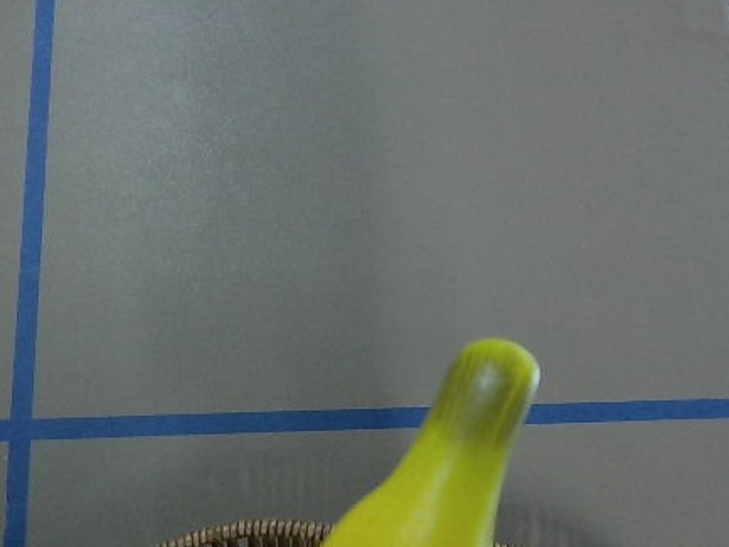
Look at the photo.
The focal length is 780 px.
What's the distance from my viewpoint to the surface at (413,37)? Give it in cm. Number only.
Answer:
45.0
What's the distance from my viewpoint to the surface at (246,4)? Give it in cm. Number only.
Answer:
43.9
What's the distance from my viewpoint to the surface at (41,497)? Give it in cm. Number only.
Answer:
34.7
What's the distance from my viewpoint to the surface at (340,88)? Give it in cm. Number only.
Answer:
43.3
